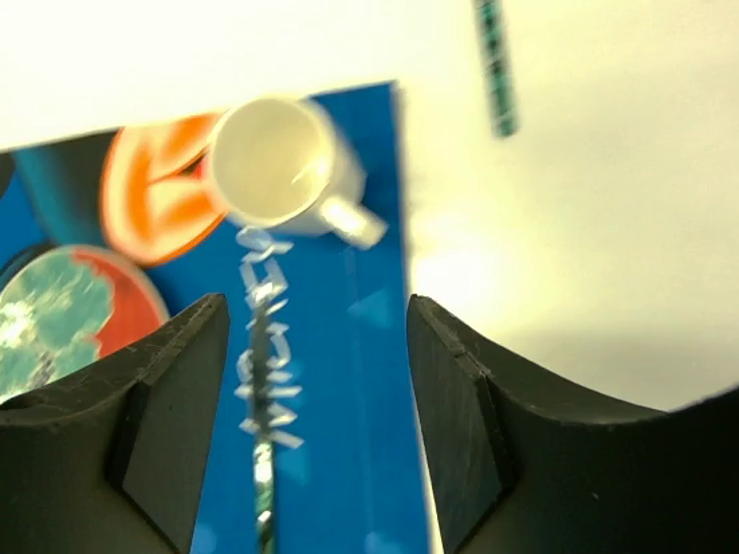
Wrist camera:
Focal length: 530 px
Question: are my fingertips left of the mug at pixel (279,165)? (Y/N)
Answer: N

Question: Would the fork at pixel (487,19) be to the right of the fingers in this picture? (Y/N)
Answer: Y

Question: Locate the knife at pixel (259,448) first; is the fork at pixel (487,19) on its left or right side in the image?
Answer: right

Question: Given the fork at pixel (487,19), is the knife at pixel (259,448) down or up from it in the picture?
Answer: down

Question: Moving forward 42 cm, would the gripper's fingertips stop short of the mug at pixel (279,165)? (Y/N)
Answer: N

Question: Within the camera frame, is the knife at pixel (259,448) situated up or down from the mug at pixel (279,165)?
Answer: down

